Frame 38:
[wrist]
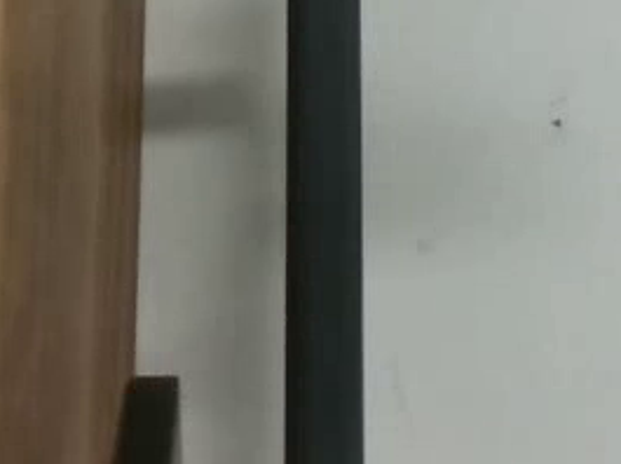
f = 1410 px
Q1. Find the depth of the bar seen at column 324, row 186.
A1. 0.28 metres.

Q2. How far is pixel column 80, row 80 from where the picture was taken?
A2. 0.29 metres, roughly.

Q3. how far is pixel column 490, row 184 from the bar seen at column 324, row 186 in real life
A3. That's roughly 0.08 metres.

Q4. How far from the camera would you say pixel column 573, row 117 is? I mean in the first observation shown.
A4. The depth is 0.35 metres.

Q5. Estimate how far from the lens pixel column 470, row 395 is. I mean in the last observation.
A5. Its depth is about 0.34 metres.

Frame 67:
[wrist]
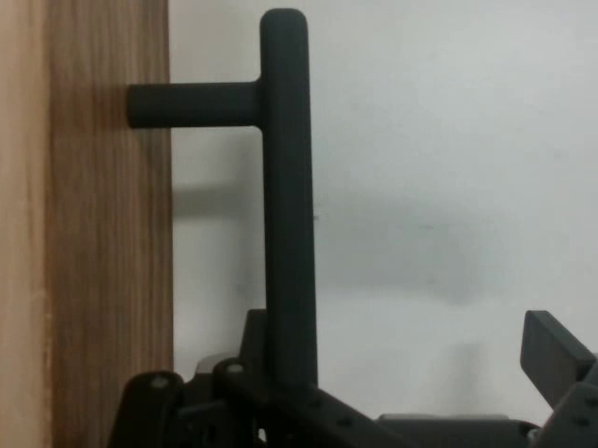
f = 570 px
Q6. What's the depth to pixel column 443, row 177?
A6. Close to 0.25 metres.

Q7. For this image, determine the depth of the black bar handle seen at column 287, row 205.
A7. 0.14 metres or so.

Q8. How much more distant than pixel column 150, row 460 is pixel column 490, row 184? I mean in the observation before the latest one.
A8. About 0.20 metres further away.

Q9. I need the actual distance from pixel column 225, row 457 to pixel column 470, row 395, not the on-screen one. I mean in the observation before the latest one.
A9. Just about 0.06 metres.

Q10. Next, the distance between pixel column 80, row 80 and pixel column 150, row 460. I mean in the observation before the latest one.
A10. roughly 0.15 metres

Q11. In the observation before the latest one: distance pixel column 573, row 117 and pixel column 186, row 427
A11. Best guess: 0.12 metres.

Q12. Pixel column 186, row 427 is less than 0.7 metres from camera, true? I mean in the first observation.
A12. Yes

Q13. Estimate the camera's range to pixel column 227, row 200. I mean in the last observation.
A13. It's roughly 0.25 metres from the lens.

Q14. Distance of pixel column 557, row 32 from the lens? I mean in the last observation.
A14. Somewhere near 0.25 metres.

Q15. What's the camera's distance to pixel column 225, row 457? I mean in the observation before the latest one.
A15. That's 0.34 metres.

